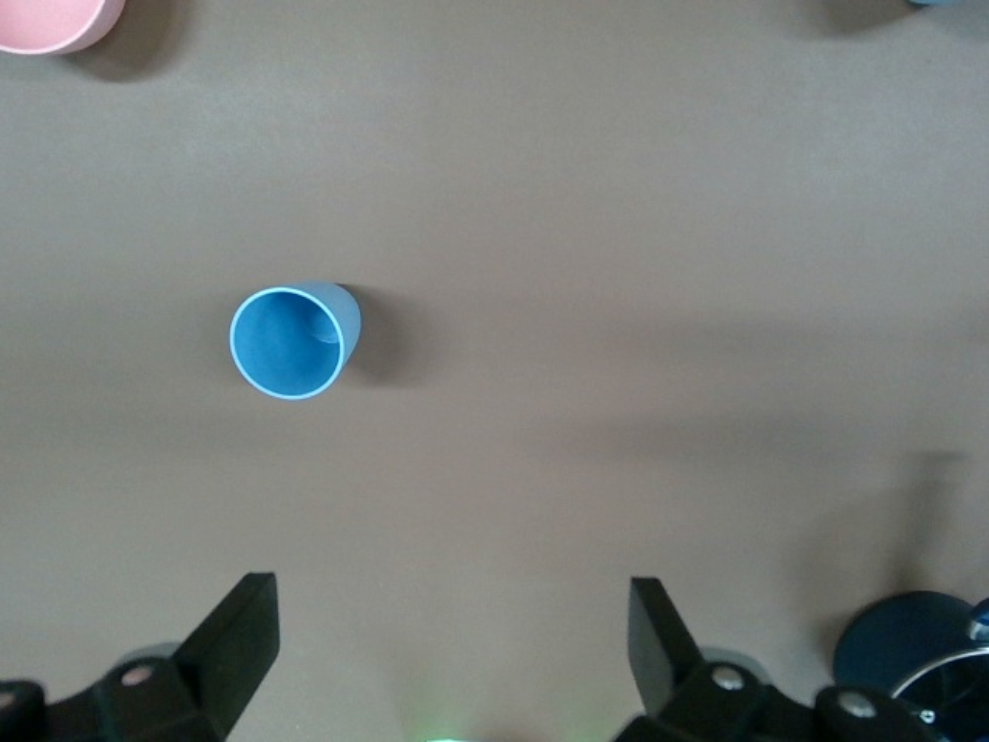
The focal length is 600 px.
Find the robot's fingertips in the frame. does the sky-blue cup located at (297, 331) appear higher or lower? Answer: higher
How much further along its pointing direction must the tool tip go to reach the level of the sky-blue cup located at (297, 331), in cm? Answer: approximately 33.6 centimeters
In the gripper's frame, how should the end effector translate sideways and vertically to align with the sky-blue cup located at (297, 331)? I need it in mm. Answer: left: 151 millimeters; up: 56 millimeters
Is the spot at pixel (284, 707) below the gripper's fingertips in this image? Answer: yes
